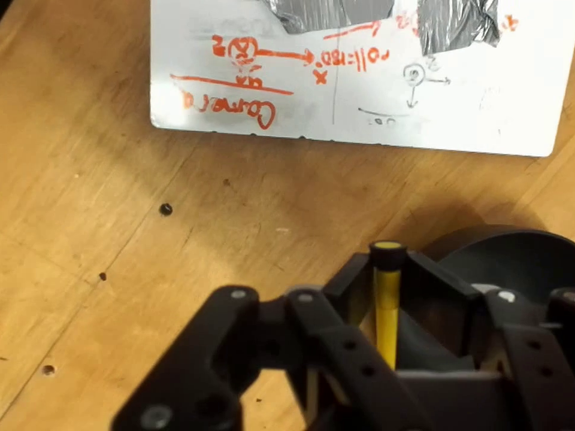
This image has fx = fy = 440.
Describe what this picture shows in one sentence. A black gripper with a yellow stick-like item between its jaws is above a wooden surface, with a black round object beside it and a white board with red writing and silver tape at the top.
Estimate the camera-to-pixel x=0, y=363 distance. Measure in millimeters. 348
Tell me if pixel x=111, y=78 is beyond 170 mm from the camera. Yep
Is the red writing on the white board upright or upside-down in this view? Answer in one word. Upside-down
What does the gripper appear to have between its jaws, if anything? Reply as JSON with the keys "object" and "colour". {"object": "stick-like item with a dark end", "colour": "yellow"}
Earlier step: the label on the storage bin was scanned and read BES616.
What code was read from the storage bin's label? The storage bin's label read BES616.
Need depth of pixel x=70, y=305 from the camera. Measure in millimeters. 344
